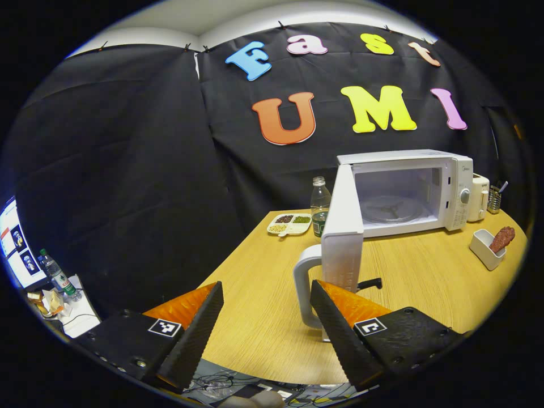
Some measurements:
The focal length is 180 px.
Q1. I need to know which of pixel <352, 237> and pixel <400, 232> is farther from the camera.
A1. pixel <400, 232>

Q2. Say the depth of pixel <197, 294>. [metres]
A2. 0.111 m

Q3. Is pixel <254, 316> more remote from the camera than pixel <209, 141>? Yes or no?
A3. no

